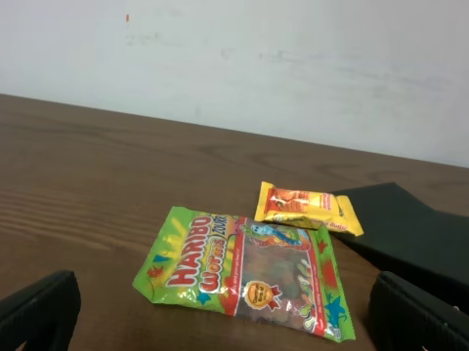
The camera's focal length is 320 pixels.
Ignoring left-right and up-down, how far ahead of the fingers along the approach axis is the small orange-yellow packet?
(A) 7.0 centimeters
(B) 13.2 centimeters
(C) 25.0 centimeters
C
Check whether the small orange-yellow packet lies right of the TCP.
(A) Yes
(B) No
A
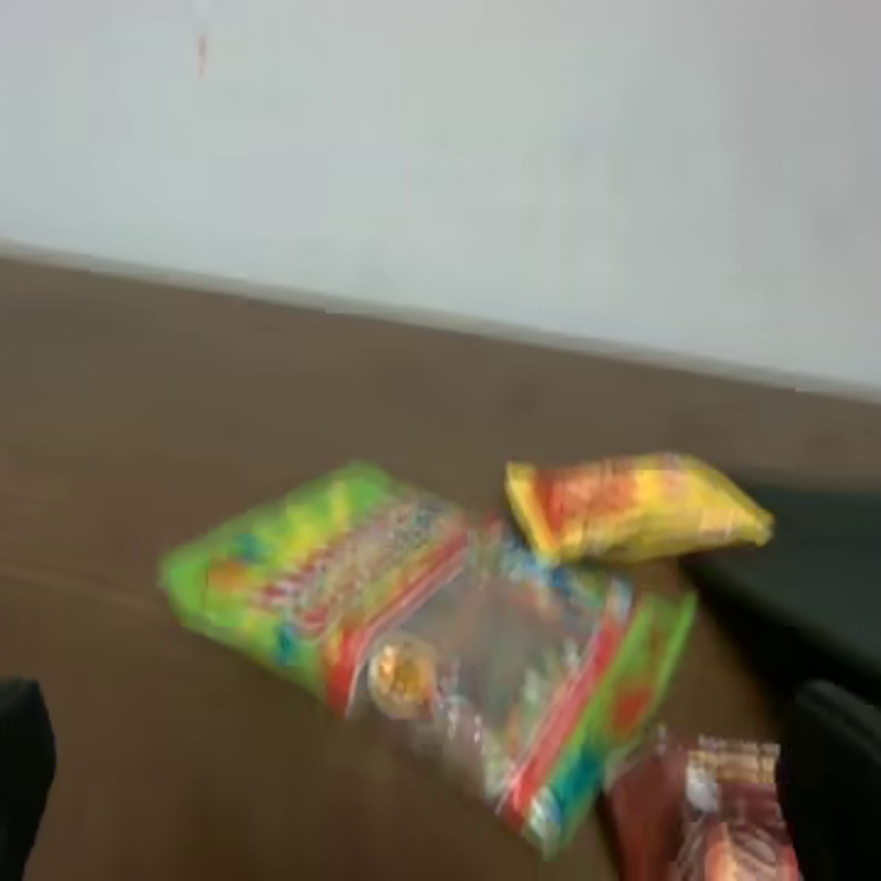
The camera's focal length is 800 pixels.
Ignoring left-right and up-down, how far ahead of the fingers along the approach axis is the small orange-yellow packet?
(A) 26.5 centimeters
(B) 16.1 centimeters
A
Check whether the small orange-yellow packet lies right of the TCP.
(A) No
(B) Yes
B
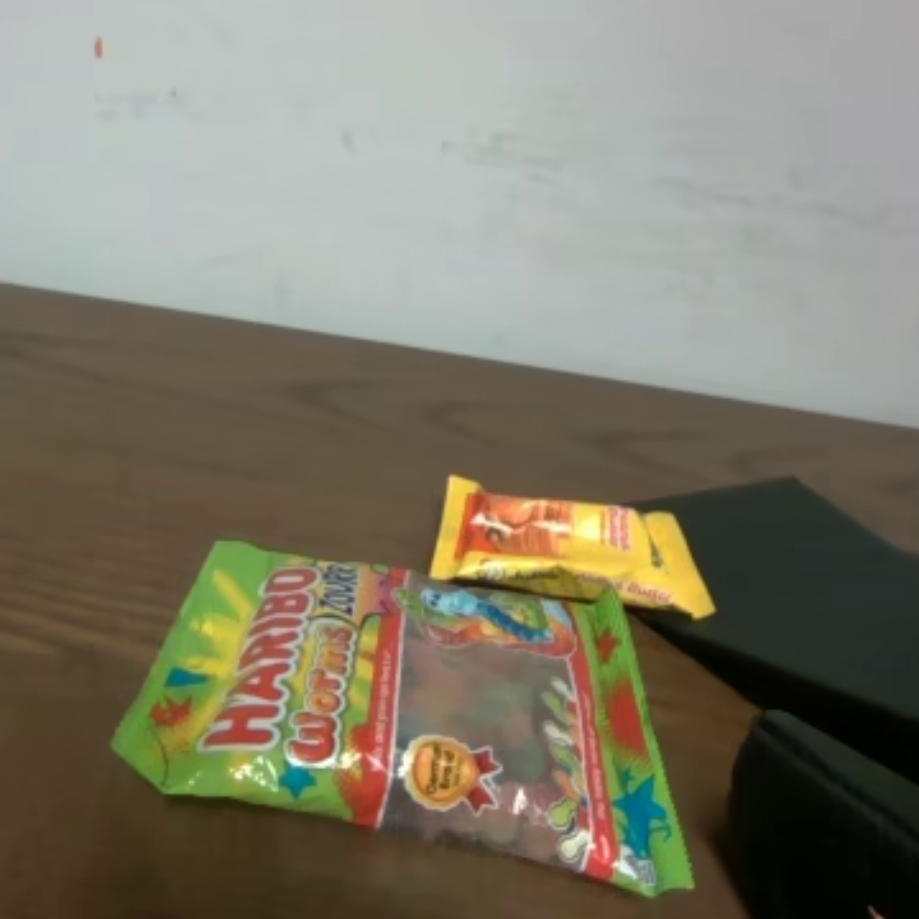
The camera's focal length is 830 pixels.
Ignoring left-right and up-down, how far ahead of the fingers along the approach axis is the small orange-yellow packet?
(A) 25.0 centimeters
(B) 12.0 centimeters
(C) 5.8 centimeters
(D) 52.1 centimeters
A
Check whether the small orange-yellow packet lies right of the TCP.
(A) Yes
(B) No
A
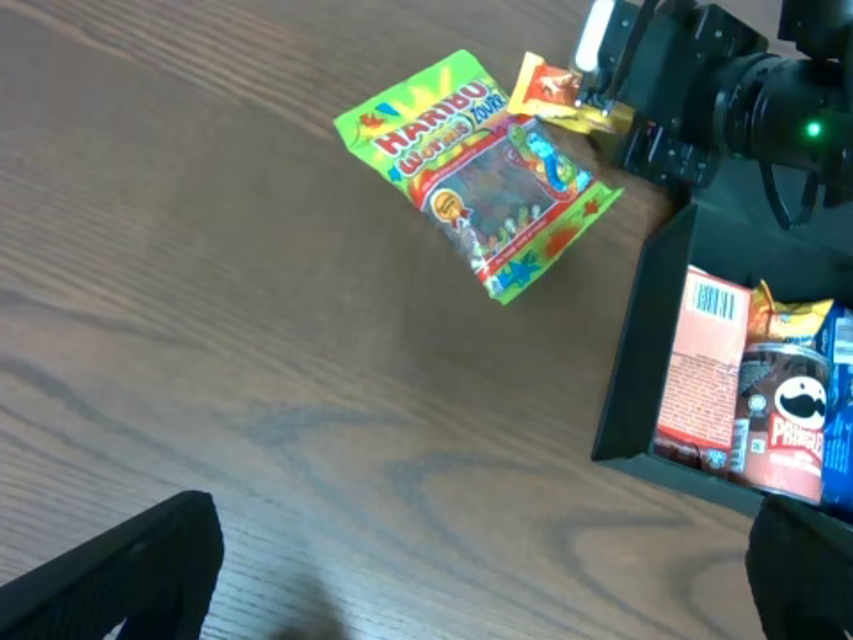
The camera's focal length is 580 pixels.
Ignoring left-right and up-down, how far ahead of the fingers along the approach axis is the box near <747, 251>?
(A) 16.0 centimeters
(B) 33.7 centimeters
B
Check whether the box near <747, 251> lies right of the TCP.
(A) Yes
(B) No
A
